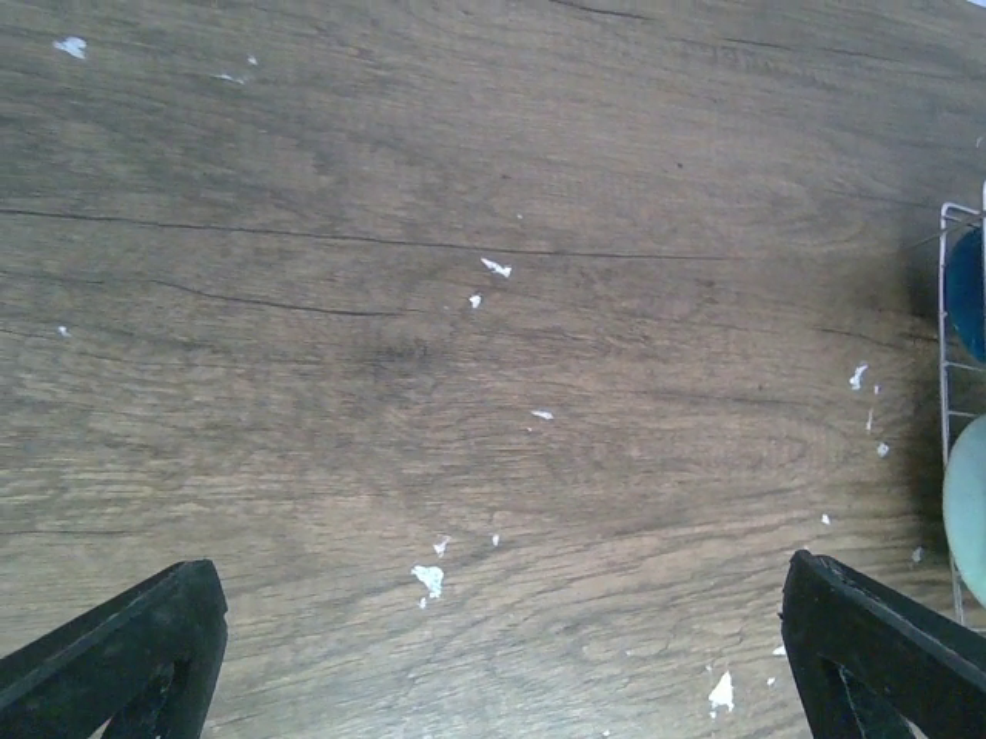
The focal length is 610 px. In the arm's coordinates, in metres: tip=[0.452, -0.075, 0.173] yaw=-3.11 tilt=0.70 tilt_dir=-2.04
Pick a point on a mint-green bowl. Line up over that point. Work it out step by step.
Mint-green bowl: at (963, 507)
Spot straight below the gripper: (354, 522)
Gap right in the image ≈ 0.317 m
Gap up in the image ≈ -0.001 m
Image right, in the arm's axes = (cos(yaw), sin(yaw)) = (cos(-3.11), sin(-3.11)) = (-1.000, -0.032)
Image up, in the arm's axes = (-sin(yaw), cos(yaw)) = (0.032, -1.000)
Move = gap right × image right + gap up × image up = 0.317 × (-1.000, -0.032) + (-0.001) × (0.032, -1.000) = (-0.317, -0.009) m
Target = tip + move = (0.452, -0.075) + (-0.317, -0.009) = (0.135, -0.084) m
Distance to move = √((-0.317)² + (-0.009)²) = 0.317 m
Lined up to begin with (within 0.02 m)? 0.317 ≥ 0.02, so no
